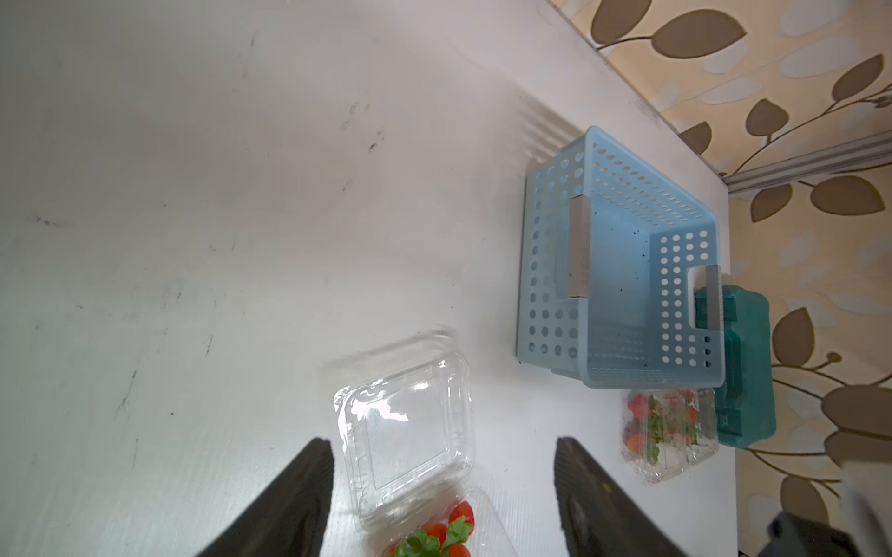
**Depth of the blue basket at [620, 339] from the viewer, in cm? Round it. Number only.**
41

**left or right of the gripper, the blue basket?**
right

